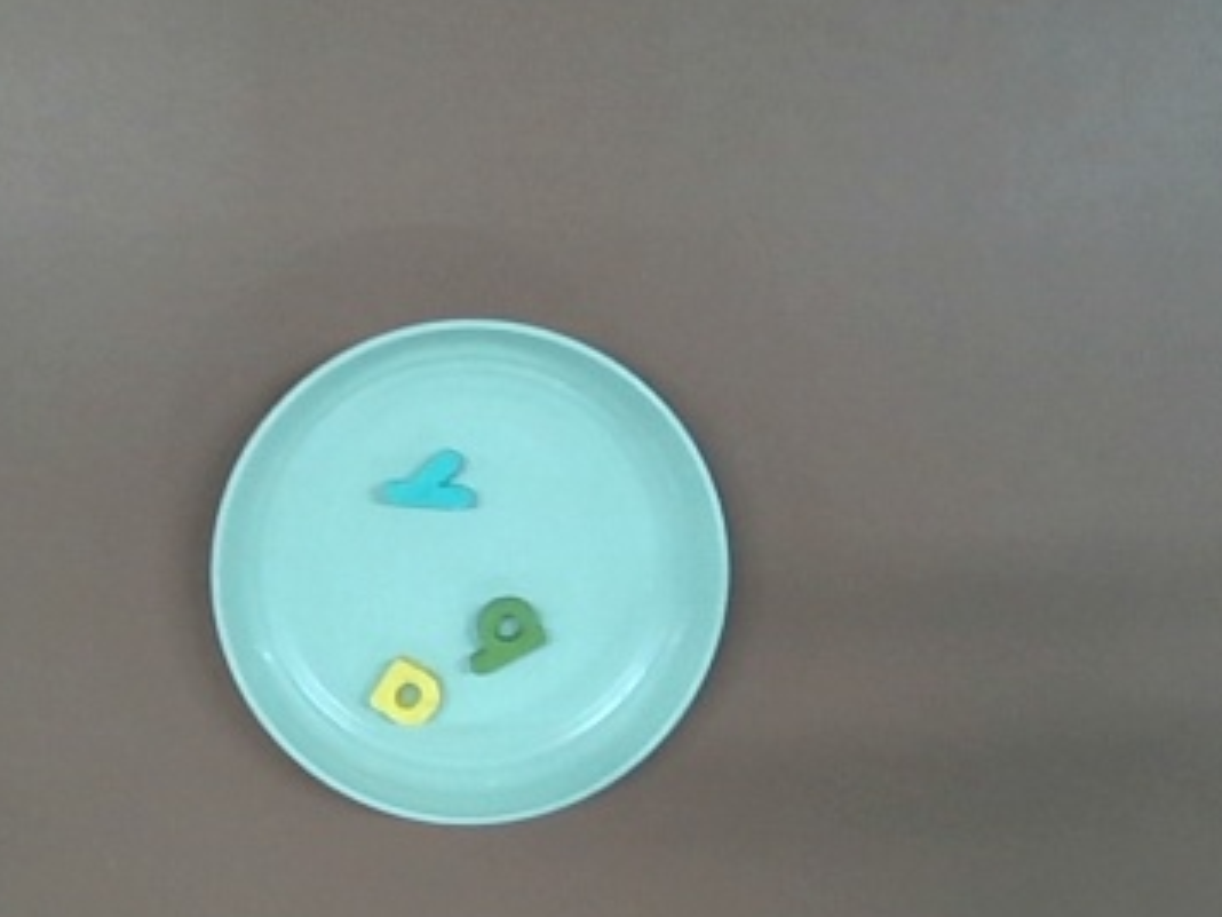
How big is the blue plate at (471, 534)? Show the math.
True size ≈ 19.7 cm
Edges: (214, 571), (725, 571)
Size in the image = 725 − 214 = 511 px
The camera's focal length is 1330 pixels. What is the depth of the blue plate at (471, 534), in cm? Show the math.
Depth = focal length × true size ÷ size in the image = 1330 × 19.7 ÷ 511 = 51.3 cm
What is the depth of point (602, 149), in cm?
50.2
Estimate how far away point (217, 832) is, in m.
0.559
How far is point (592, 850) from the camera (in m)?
0.560
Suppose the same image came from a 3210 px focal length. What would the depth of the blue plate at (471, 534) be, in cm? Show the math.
Depth = focal length × true size ÷ size in the image = 3210 × 19.7 ÷ 511 = 123.8 cm
